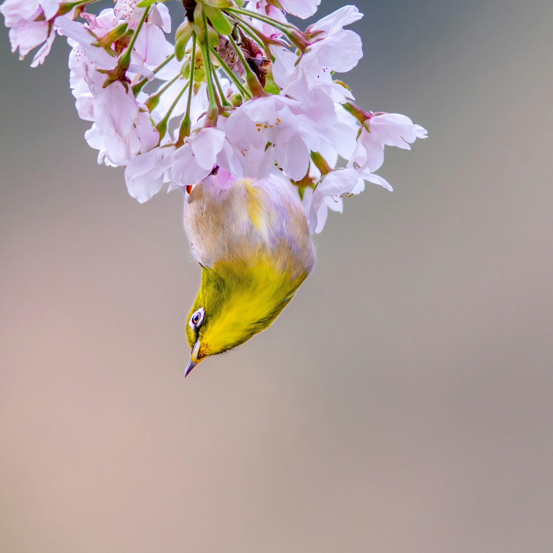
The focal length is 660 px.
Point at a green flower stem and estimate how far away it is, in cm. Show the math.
Location: (188, 99)
Endpoints: (181, 145), (195, 33)
Apparent size = sqrt((195 - 181)^2 + (145 - 33)^2) = 113 px
True size ≈ 3.8 cm
Depth = focal length * true size / apparent size = 660 * 3.8 / 113 = 22.2 cm
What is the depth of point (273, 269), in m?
0.250
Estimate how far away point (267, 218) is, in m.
0.252
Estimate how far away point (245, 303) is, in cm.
25.3
